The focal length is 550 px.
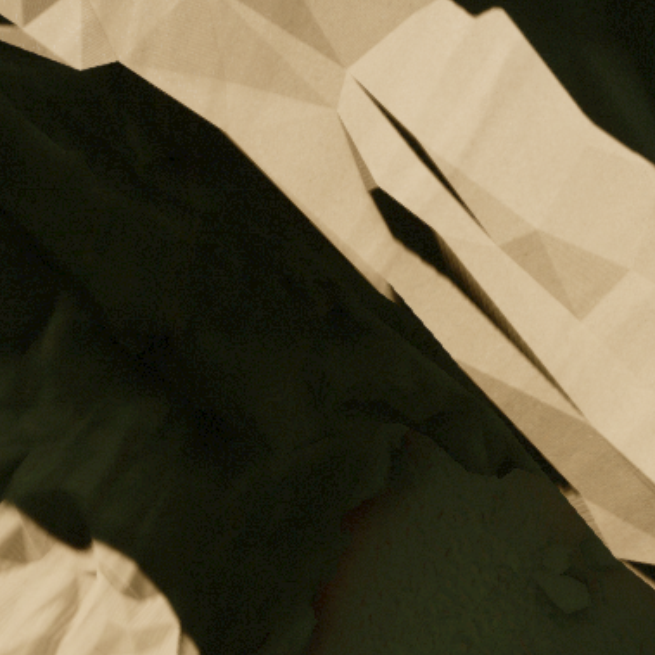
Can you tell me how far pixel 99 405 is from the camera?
408 inches

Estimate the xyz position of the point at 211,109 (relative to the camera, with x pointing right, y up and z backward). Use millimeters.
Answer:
(-1151, 2130, -5338)

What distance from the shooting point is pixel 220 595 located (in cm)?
1162

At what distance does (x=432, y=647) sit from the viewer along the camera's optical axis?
17.1 metres

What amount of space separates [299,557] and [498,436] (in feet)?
19.1

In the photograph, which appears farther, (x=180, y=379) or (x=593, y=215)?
(x=180, y=379)

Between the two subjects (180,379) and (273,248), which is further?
(180,379)

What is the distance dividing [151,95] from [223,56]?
0.98 m

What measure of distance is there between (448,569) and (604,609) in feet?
18.2

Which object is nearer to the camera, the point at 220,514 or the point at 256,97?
the point at 256,97

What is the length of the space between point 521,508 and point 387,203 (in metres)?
18.2

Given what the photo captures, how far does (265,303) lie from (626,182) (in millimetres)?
6081

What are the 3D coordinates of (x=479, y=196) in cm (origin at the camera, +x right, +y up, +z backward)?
(126, 111, -477)

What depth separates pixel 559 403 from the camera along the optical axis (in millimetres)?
4943

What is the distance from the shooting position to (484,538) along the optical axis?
19.5m

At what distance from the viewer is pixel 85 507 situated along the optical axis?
9.70 metres

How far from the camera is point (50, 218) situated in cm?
953

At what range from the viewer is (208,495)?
1136 cm

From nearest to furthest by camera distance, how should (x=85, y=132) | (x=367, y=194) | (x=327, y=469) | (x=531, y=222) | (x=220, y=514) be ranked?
(x=531, y=222) < (x=367, y=194) < (x=85, y=132) < (x=220, y=514) < (x=327, y=469)

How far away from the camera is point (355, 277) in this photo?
636cm

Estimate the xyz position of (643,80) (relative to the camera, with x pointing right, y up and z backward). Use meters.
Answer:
(2.67, 2.11, -4.94)

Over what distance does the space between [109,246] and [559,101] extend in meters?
7.55

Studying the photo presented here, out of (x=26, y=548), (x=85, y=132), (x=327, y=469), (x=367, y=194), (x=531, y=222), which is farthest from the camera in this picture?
(x=327, y=469)
